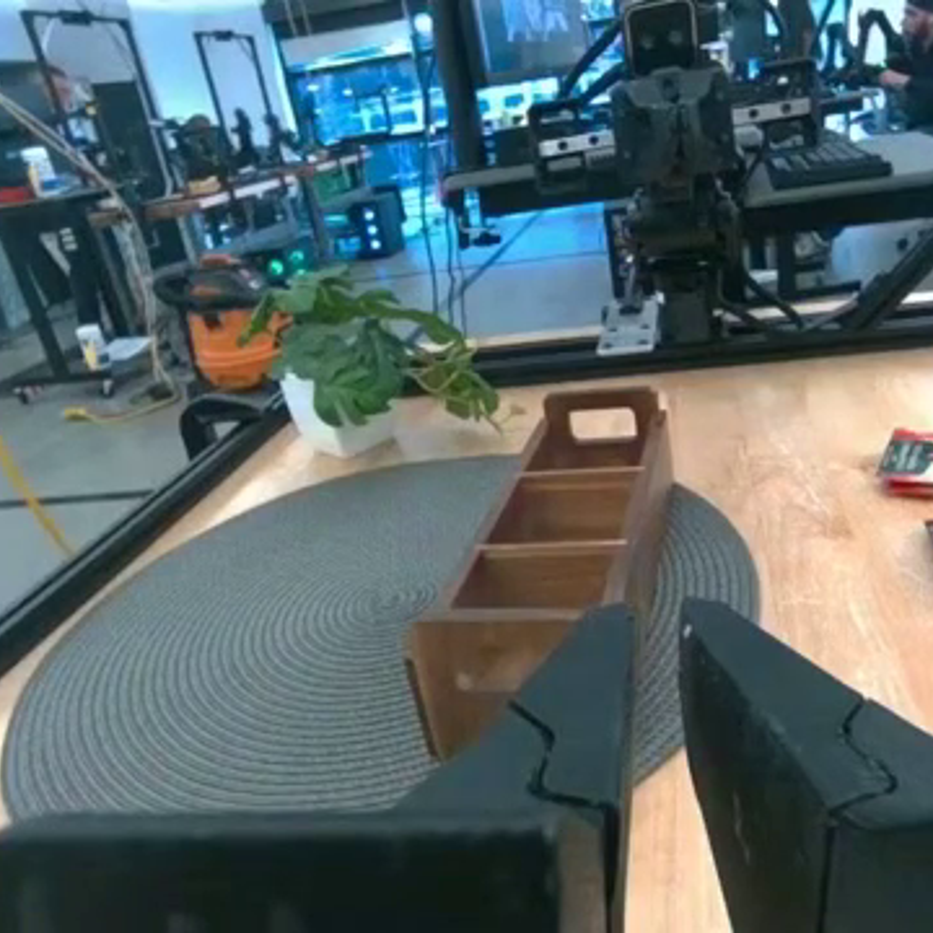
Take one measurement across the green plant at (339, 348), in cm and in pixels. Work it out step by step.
Real size ≈ 19.0 cm
Endpoints: (256, 309), (488, 419)
Size in the image = sqrt((488 - 256)^2 + (419 - 309)^2) = 257 px
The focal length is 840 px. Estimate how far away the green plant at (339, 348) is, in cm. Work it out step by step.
Depth = focal length * real size / size in the image = 840 * 19.0 / 257 = 62.1 cm
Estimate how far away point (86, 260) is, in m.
4.444
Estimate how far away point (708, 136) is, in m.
0.509
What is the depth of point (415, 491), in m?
0.584
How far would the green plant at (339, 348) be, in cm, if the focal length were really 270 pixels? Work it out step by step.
Depth = focal length * real size / size in the image = 270 * 19.0 / 257 = 20.0 cm
